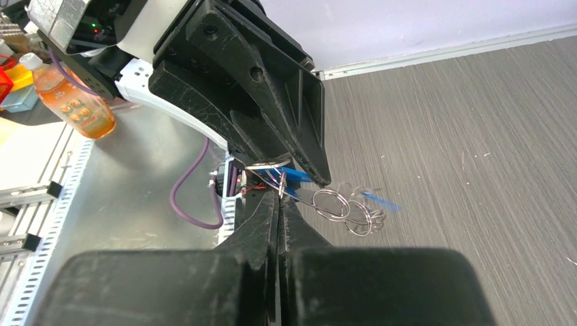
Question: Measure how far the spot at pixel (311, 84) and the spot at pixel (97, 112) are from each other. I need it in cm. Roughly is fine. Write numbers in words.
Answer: sixty-two centimetres

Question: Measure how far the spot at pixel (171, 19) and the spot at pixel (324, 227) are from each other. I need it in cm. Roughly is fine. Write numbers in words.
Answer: thirty-nine centimetres

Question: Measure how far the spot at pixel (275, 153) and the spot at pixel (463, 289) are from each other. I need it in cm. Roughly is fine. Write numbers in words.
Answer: seventeen centimetres

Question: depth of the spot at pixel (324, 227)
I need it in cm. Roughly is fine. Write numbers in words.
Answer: forty-eight centimetres

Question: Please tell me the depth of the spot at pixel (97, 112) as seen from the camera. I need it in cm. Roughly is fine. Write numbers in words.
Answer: sixty-five centimetres

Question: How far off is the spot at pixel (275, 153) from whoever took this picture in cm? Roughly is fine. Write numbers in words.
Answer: twenty centimetres

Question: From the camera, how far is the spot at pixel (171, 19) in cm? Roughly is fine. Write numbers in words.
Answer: sixteen centimetres

